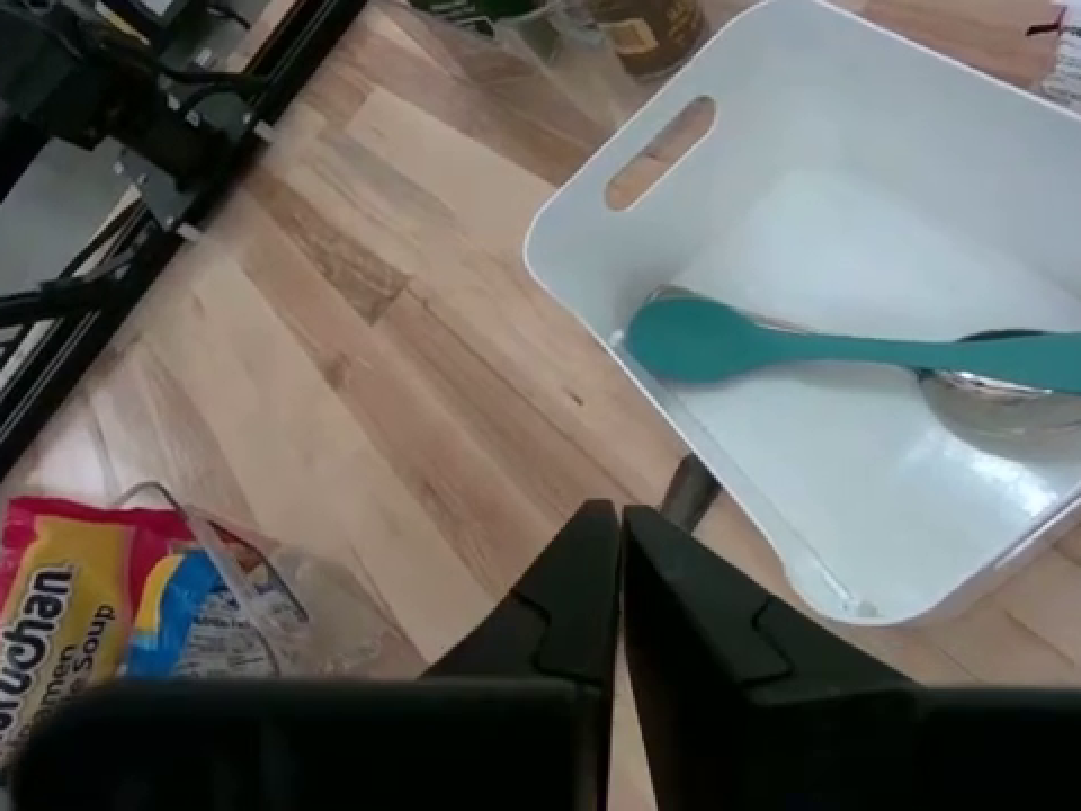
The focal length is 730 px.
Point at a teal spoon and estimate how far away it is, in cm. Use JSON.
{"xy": [694, 341], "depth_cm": 30.5}
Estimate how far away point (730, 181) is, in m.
0.31
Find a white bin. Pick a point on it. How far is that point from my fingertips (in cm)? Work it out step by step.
Where the fingertips would meet: pixel (623, 536), depth ~ 10.9 cm
White bin: pixel (895, 203), depth ~ 29.5 cm
Ahead = object depth - fingertip depth = 29.5 - 10.9 = 18.6 cm
Right of the fingertips ~ 12.8 cm
Down from the fingertips ~ -10.3 cm
Straight-line distance = sqrt(ahead**2 + right**2 + down**2) = sqrt(18.6**2 + 12.8**2 + (-10.3)**2) = 24.8 cm
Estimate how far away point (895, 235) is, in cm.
29.0
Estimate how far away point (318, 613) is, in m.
0.38
